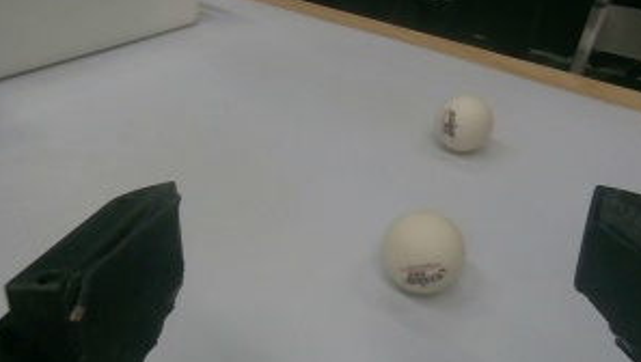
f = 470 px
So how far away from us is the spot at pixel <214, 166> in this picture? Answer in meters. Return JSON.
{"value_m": 0.319}
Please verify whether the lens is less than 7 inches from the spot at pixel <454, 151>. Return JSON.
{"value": false}
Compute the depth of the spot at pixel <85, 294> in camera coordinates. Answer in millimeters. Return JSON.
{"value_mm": 62}
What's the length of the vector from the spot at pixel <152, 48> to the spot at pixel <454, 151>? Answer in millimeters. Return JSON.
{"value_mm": 326}
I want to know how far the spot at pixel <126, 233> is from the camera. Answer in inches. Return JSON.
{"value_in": 2.9}
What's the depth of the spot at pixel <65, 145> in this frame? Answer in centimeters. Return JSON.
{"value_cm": 33.6}
